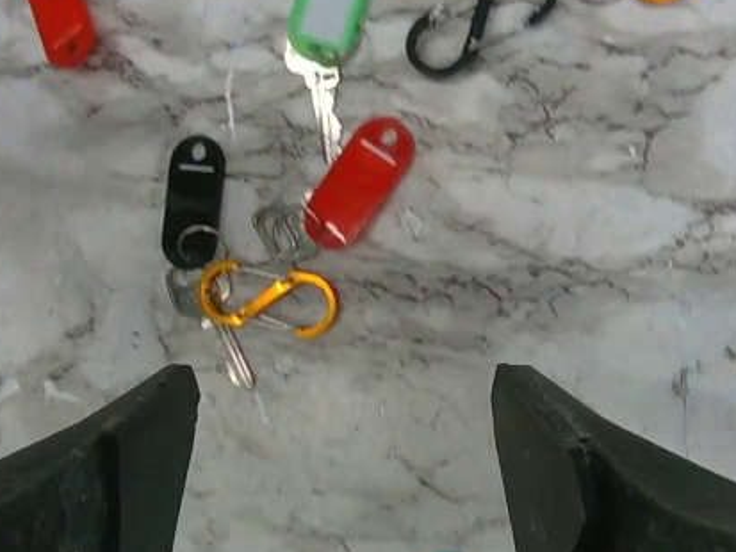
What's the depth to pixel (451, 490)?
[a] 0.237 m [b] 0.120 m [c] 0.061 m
a
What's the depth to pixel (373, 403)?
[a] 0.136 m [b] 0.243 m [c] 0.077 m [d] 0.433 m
b
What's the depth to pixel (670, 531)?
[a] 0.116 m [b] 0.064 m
b
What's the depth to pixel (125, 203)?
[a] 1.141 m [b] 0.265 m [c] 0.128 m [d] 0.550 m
b
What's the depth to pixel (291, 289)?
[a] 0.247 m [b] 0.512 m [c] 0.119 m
a
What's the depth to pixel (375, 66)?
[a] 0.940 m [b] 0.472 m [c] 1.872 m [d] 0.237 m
d
